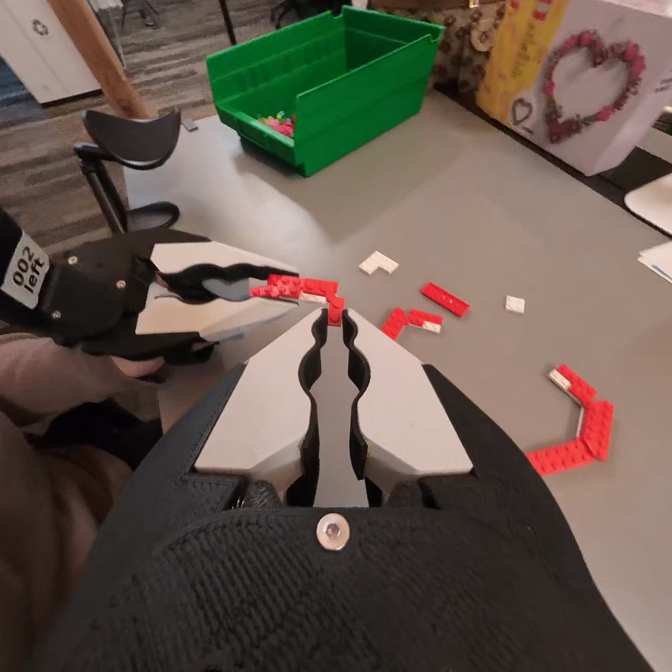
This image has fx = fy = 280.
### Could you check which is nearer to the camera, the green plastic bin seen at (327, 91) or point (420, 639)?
point (420, 639)

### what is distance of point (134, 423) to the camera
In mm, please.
525 millimetres

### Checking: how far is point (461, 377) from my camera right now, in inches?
10 inches

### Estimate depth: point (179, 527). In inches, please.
2 inches

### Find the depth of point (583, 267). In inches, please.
12 inches

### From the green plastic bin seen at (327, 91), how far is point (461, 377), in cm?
37 centimetres

